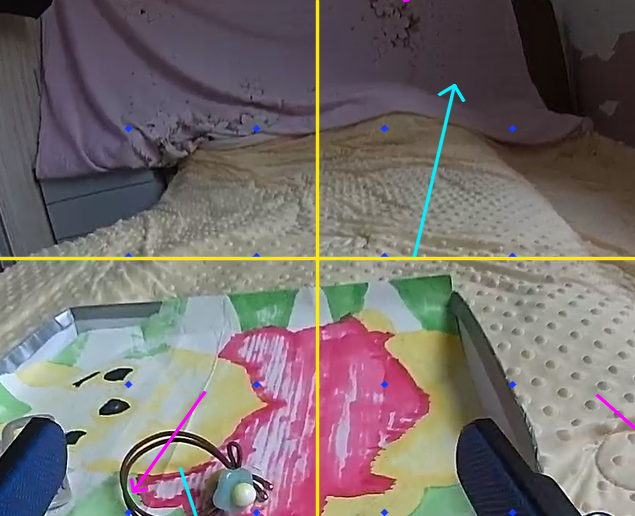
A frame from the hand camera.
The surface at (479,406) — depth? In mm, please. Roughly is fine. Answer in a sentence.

The estimated depth of the surface at (479,406) from the camera is 265 millimetres.

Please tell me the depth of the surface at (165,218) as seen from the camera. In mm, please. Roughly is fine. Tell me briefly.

The depth of the surface at (165,218) is 816 millimetres.

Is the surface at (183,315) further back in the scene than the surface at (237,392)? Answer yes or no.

yes

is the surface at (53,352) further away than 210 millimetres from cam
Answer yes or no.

yes

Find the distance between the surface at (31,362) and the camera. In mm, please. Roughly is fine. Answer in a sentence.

The picture puts the surface at (31,362) at a depth of 337 millimetres.

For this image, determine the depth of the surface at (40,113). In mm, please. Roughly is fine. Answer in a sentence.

Along the camera's viewing axis, the surface at (40,113) is 1390 millimetres out.

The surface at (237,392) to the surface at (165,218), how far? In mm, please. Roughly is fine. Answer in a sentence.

From the surface at (237,392) to the surface at (165,218) it is 572 millimetres.

